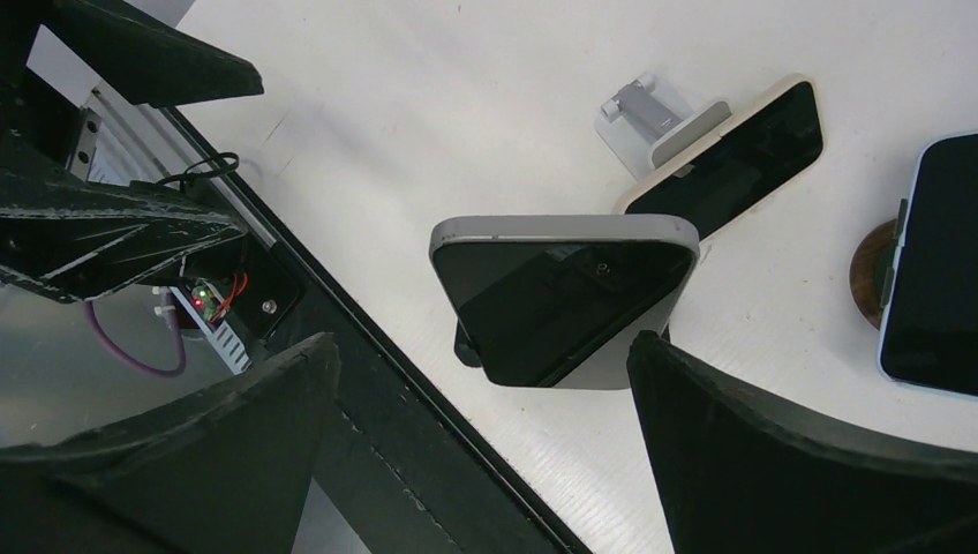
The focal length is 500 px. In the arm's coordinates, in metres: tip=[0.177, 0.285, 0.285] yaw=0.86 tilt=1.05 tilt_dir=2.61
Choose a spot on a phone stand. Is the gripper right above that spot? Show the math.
Phone stand: at (649, 126)
Spot straight below the gripper: (517, 343)
Error right in the image ≈ 0.055 m
Error up in the image ≈ 0.162 m
Image right, in the arm's axes = (cos(yaw), sin(yaw)) = (cos(0.86), sin(0.86)) = (0.652, 0.758)
Image up, in the arm's axes = (-sin(yaw), cos(yaw)) = (-0.758, 0.652)
Move = error right · image right + error up · image up = 0.055 · (0.652, 0.758) + 0.162 · (-0.758, 0.652) = (-0.087, 0.147) m
Goal = tip + move = (0.177, 0.285) + (-0.087, 0.147) = (0.090, 0.432) m
Length of the move = √((-0.087)² + 0.147²) = 0.171 m
Lined up (within 0.02 m)? 0.171 ≥ 0.02, so no
